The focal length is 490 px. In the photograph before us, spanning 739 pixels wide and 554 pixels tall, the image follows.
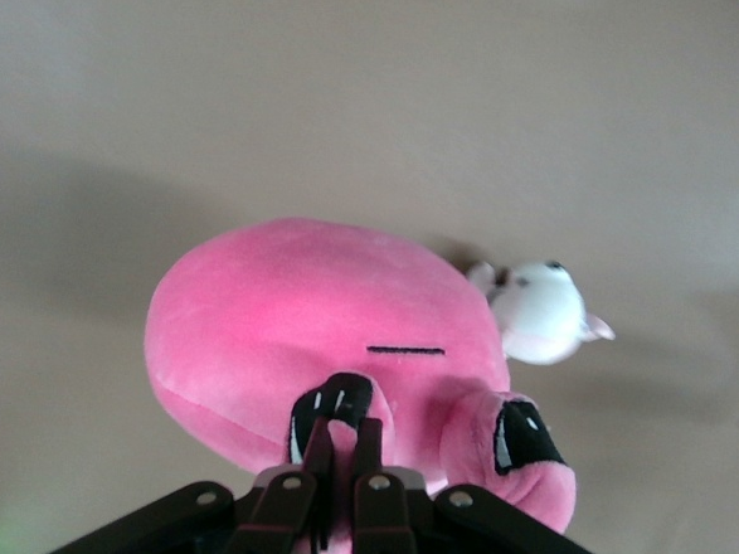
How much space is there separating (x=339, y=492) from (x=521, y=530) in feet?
0.166

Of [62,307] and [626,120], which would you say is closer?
[62,307]

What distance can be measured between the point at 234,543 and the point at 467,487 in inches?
2.07

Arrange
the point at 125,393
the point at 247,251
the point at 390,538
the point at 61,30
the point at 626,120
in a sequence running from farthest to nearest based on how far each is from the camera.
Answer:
the point at 626,120 > the point at 125,393 > the point at 61,30 > the point at 247,251 > the point at 390,538

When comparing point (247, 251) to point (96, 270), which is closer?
point (247, 251)

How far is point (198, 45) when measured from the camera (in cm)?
49.3

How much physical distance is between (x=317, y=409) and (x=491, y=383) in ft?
0.239

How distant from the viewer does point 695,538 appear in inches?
36.52

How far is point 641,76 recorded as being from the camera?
2.053 feet

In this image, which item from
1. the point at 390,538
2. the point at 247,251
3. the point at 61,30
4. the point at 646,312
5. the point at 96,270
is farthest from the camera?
the point at 646,312

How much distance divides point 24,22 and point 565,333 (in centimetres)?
60.3

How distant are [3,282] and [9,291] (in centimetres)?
1.1

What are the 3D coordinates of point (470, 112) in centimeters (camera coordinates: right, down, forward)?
(12.1, -19.7, 58.3)

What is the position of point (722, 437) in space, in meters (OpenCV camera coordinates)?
(0.641, 0.292, 0.866)

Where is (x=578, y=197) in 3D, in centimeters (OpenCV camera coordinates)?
(28.2, -10.8, 65.3)

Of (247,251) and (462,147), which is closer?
(247,251)

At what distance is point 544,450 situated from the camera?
15.4 cm

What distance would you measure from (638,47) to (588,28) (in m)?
0.080

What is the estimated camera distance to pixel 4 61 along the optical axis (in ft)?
1.504

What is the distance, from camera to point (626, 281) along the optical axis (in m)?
0.713

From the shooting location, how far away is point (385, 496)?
112 mm

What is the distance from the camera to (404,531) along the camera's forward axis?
0.093 m

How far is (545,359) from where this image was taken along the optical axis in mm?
526
